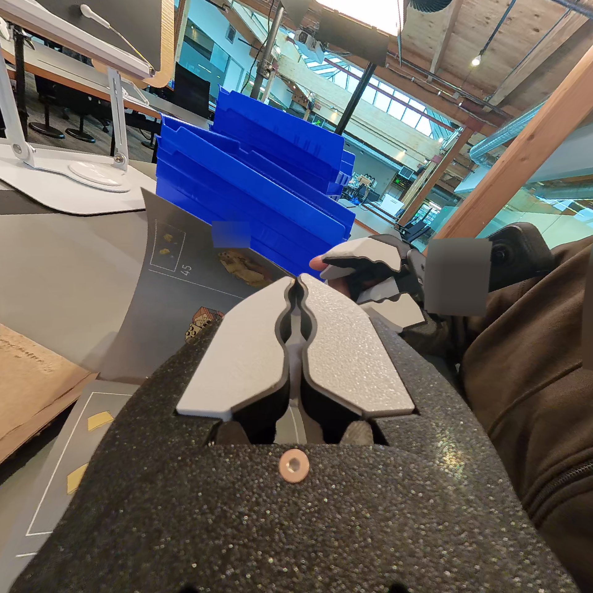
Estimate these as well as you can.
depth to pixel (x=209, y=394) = 68 mm
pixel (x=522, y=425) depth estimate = 261 mm
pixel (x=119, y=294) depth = 227 mm
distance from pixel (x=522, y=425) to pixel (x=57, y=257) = 487 mm
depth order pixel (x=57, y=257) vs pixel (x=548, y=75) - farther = pixel (x=548, y=75)
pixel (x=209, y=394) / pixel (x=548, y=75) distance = 5893 mm
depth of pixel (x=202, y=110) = 2837 mm
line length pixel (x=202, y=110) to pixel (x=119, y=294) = 3481 mm
